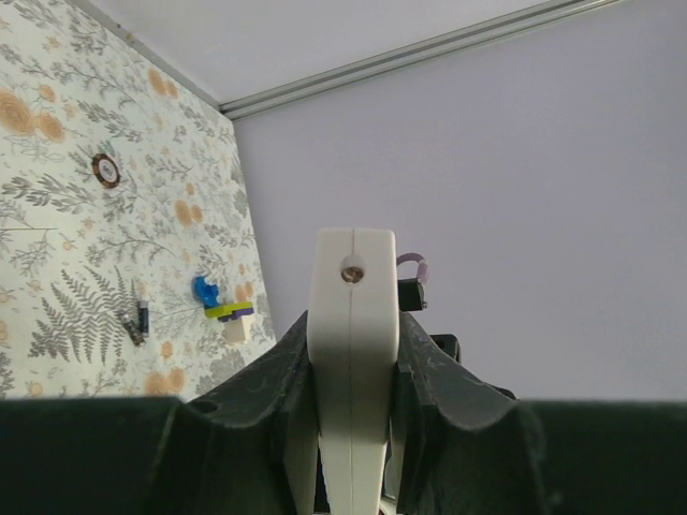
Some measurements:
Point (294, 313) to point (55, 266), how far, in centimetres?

51.5 centimetres.

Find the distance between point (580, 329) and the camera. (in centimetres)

78.6 centimetres.

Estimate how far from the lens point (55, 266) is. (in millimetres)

442 millimetres.

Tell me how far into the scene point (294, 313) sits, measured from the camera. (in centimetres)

91.6 centimetres.

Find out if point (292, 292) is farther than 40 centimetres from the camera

Yes.

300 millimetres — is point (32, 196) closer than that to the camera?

No.

